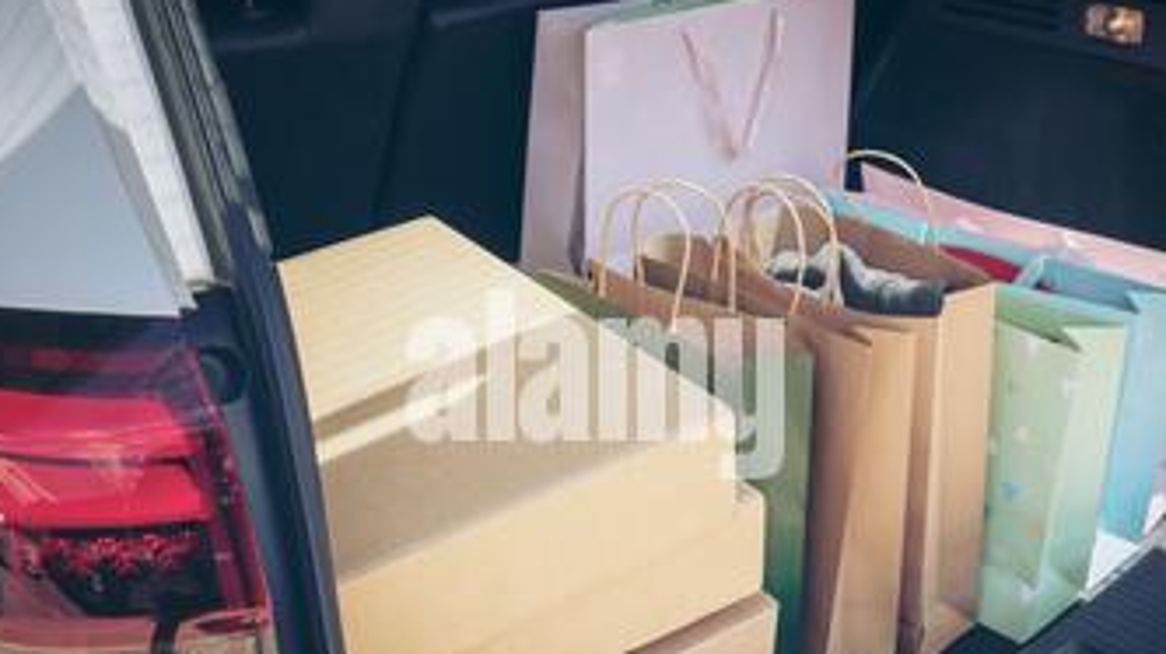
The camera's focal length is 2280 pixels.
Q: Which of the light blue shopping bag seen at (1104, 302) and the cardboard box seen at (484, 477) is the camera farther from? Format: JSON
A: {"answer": "light blue shopping bag"}
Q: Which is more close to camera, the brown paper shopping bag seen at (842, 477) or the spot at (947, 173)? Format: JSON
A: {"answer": "brown paper shopping bag seen at (842, 477)"}
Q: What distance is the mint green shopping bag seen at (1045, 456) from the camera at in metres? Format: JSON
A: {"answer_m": 1.84}
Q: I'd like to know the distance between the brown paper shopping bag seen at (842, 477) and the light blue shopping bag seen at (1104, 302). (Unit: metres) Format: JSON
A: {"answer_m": 0.32}
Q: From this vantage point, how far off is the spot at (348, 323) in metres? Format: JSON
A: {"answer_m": 1.70}
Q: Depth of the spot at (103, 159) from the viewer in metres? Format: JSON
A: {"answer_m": 1.23}
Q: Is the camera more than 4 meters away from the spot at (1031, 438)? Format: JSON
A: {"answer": false}
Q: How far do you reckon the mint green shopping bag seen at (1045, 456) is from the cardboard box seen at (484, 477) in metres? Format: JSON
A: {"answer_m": 0.54}
